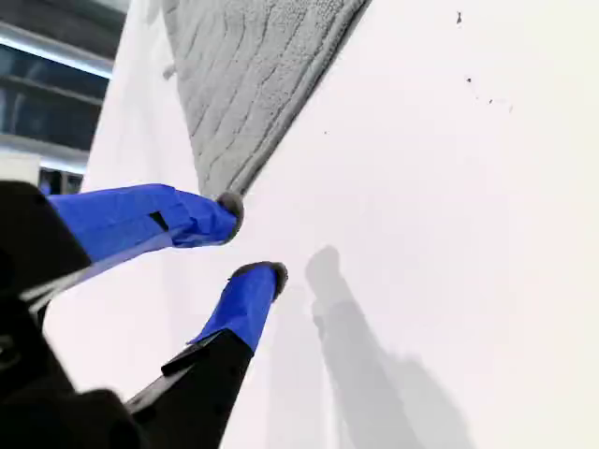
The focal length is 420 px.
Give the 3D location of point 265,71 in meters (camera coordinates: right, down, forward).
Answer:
(-0.018, -0.072, 0.201)

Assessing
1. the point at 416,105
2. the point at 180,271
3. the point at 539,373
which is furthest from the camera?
the point at 180,271

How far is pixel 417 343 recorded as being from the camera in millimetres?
117

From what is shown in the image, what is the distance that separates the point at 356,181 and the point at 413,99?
0.104ft

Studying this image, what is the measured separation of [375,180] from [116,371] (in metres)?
0.254

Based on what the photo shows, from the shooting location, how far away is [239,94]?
0.721ft

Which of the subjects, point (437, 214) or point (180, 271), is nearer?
point (437, 214)

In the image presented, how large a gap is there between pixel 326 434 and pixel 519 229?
0.088m

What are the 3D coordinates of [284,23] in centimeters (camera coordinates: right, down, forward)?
(-0.9, -9.2, 19.4)

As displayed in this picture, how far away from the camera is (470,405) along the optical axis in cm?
10.3

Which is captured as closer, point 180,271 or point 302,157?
point 302,157

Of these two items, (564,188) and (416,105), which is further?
(416,105)

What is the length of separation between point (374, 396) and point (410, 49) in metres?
0.107

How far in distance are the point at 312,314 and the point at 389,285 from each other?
37 millimetres

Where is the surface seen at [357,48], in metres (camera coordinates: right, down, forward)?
(0.020, -0.064, 0.154)

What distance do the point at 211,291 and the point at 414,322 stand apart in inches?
4.73

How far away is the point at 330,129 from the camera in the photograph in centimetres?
15.9

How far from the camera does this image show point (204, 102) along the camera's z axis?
0.255 meters

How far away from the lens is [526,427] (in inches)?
3.62

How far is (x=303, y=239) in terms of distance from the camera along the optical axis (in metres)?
0.162

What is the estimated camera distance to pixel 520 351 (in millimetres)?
95

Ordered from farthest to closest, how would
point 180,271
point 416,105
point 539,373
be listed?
1. point 180,271
2. point 416,105
3. point 539,373

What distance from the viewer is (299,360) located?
0.506 feet
